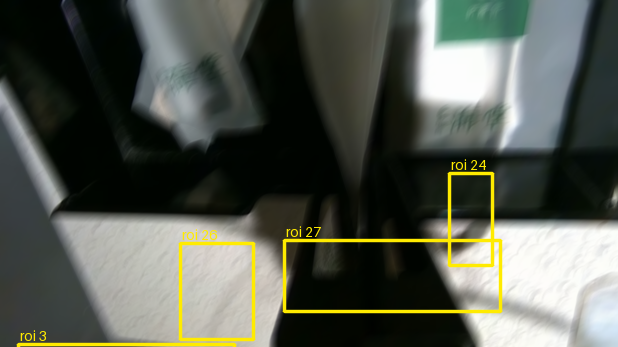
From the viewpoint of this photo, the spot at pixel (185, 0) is 128 mm away.
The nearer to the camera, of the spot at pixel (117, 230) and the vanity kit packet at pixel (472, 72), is the vanity kit packet at pixel (472, 72).
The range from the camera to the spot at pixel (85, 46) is 159 mm.
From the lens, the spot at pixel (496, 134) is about 140 mm away.
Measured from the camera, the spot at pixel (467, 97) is 134 mm away.
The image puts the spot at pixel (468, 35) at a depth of 125 mm.
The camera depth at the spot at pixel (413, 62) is 133 mm.
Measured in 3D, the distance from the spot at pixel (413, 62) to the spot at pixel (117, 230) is 198 mm.
